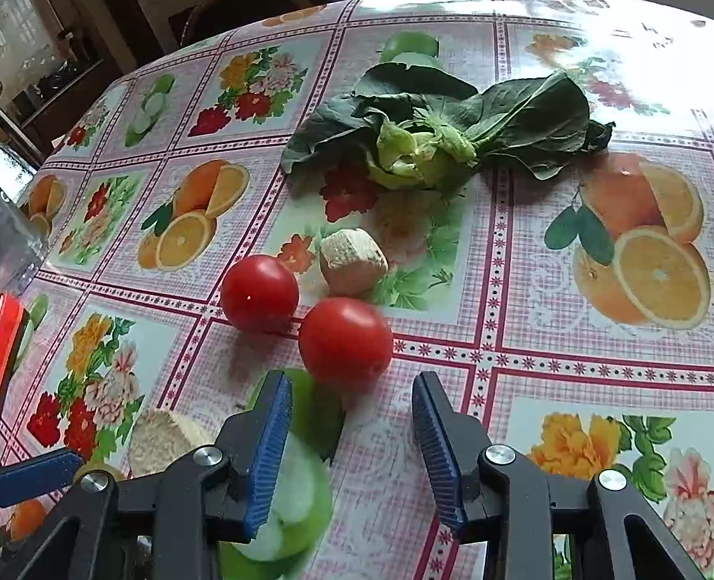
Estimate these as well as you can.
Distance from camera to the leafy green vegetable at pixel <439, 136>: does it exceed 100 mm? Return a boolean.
True
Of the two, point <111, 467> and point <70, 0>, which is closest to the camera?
point <111, 467>
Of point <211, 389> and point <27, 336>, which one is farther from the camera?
point <27, 336>
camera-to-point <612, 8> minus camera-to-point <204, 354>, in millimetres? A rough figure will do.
36
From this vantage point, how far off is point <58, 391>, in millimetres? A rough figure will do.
175
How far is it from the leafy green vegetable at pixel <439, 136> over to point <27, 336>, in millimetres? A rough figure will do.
308
